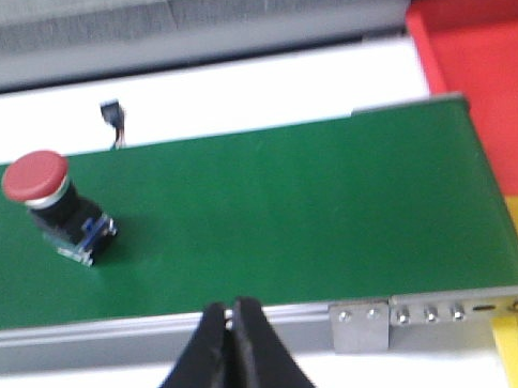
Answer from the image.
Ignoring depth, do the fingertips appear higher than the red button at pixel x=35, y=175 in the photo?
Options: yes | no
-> no
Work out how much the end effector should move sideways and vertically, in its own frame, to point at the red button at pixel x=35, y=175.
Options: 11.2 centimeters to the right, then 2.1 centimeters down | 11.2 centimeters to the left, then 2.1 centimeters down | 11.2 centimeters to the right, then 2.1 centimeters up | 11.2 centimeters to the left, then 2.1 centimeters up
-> 11.2 centimeters to the left, then 2.1 centimeters down
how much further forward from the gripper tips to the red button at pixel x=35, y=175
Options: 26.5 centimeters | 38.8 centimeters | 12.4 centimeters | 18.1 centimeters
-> 18.1 centimeters
